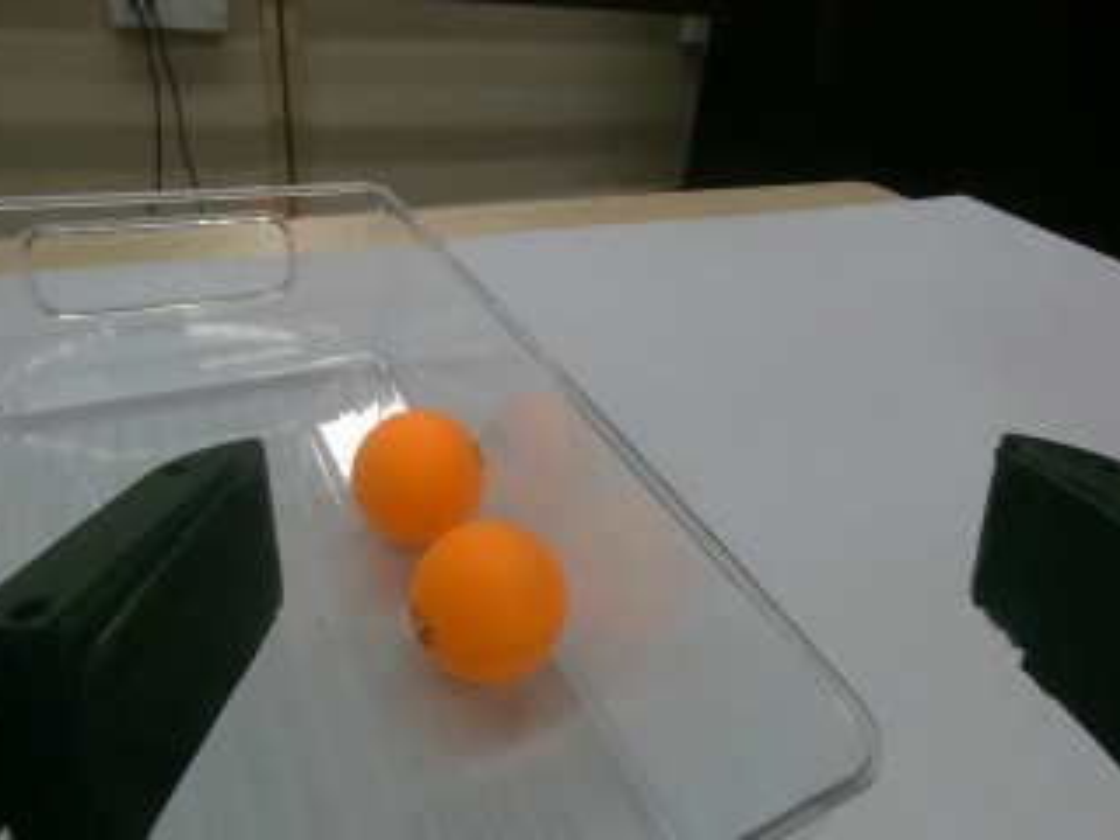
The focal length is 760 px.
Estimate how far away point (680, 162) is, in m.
1.88
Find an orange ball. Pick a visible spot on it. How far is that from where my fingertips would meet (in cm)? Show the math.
Where the fingertips would meet: at (614, 470), depth: about 11.4 cm
Orange ball: at (491, 593), depth: about 18.2 cm
Forward = object depth - fingertip depth = 18.2 - 11.4 = 6.8 cm
Right of the fingertips: about -2.4 cm
Down from the fingertips: about 3.4 cm
Straight-line distance = sqrt(forward^2 + right^2 + down^2) = sqrt(6.8^2 + (-2.4)^2 + 3.4^2) = 8.0 cm
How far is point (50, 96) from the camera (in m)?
1.20
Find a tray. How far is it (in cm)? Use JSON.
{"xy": [68, 337], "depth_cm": 29.6}
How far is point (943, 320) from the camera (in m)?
0.44
